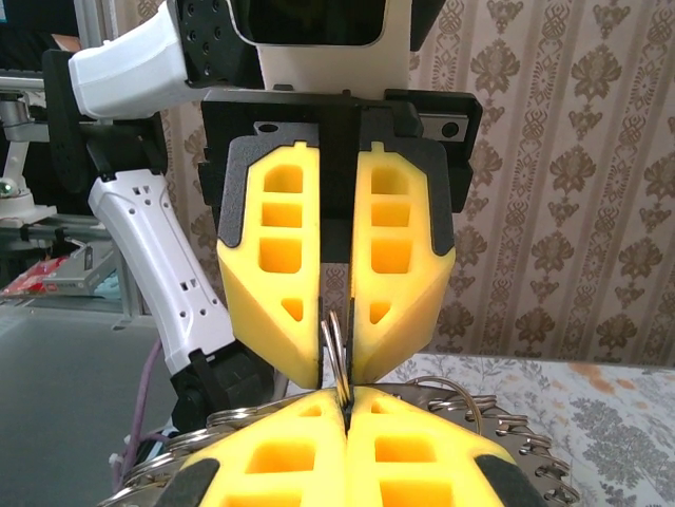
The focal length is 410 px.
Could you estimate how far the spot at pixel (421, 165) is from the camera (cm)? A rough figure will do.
About 12 centimeters

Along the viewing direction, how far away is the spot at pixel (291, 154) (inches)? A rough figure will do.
About 5 inches

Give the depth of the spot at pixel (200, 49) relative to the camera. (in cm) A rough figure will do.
About 24 centimeters

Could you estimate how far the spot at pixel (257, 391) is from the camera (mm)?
About 381 millimeters

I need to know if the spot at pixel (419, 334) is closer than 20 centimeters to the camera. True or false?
True

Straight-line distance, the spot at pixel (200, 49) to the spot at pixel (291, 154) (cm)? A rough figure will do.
About 17 centimeters

